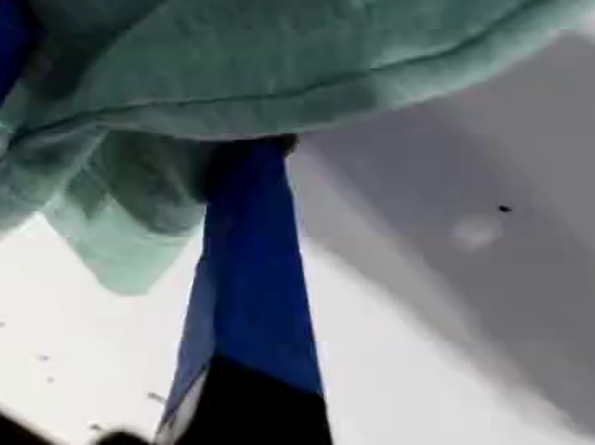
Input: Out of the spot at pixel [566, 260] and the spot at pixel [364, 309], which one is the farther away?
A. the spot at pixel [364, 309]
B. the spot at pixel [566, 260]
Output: A
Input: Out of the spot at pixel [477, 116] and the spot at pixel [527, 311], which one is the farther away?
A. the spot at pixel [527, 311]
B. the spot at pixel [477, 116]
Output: A
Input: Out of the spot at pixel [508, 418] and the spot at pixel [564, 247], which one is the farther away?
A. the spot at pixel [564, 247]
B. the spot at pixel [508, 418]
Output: B
